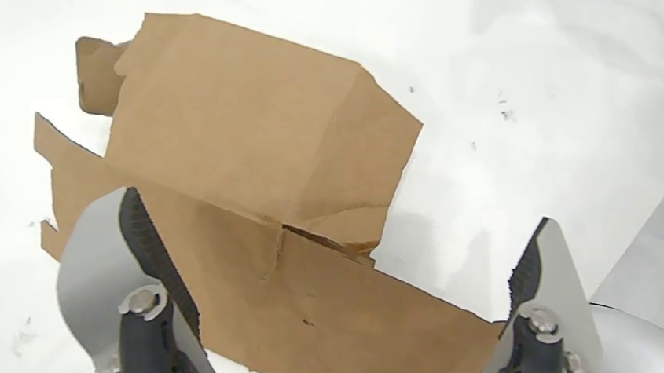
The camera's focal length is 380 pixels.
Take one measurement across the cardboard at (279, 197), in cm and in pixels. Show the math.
Actual size ≈ 14.2 cm
Edge pixels: (217, 352), (336, 58)
Size in pixels = √((336 - 217)² + (352 - 58)²) = 317 px
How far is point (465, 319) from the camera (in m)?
0.13
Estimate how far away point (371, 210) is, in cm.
14.9
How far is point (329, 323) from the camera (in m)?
0.15
